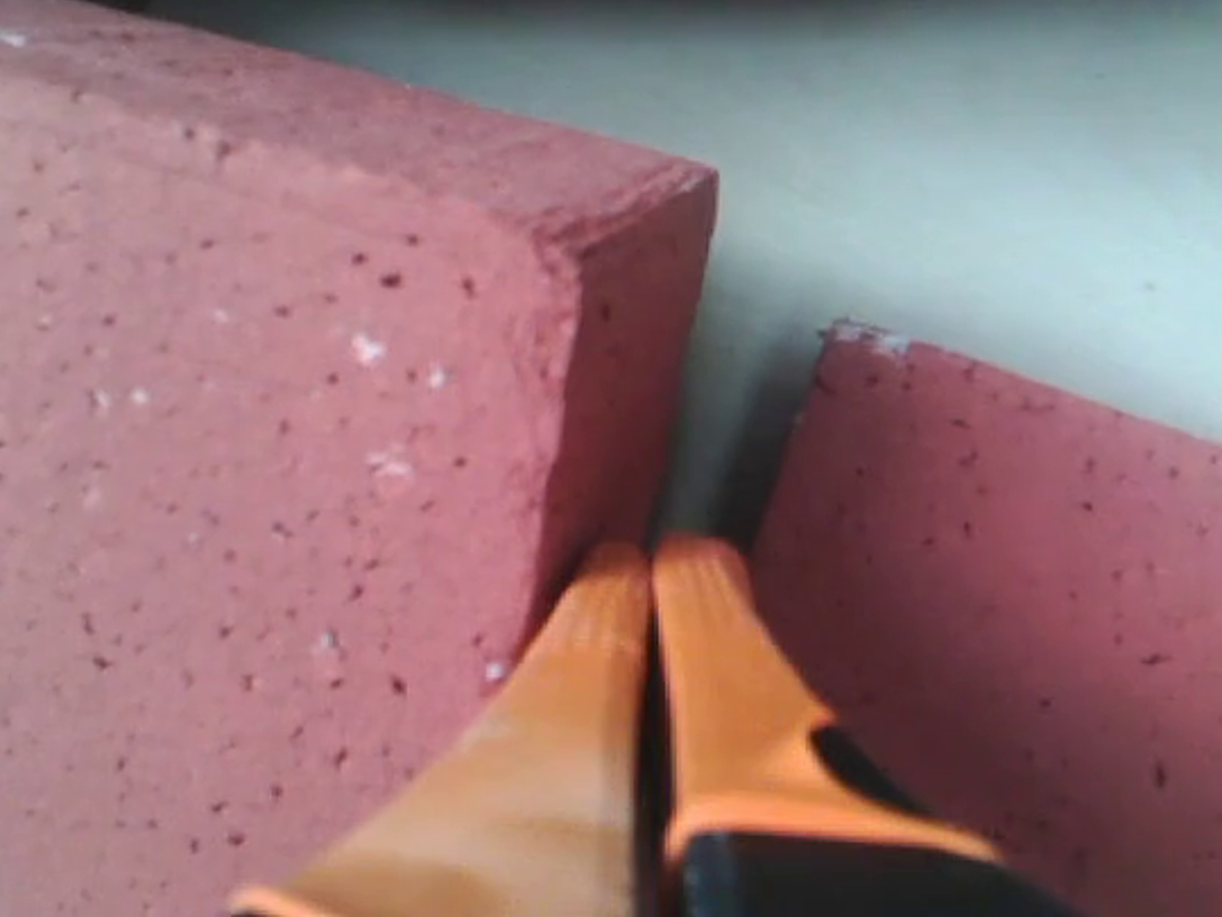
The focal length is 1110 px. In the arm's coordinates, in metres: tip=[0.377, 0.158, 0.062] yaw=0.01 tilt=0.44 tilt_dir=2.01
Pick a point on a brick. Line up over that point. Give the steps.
Brick: pixel (1100, 628)
Going straight down, the gripper lands at: (736, 522)
Offset right in the image: about 0.052 m
Offset up in the image: about -0.005 m
Image right, in the arm's axes = (cos(yaw), sin(yaw)) = (cos(0.01), sin(0.01)) = (1.000, 0.010)
Image up, in the arm's axes = (-sin(yaw), cos(yaw)) = (-0.010, 1.000)
Move = offset right * image right + offset up * image up = 0.052 * (1.000, 0.010) + (-0.005) * (-0.010, 1.000) = (0.052, -0.004) m
Goal = tip + move = (0.377, 0.158) + (0.052, -0.004) = (0.429, 0.154) m
Distance to move = sqrt(0.052^2 + (-0.004)^2) = 0.052 m
Lined up before the move (within 0.02 m)? 0.052 >= 0.02, so no
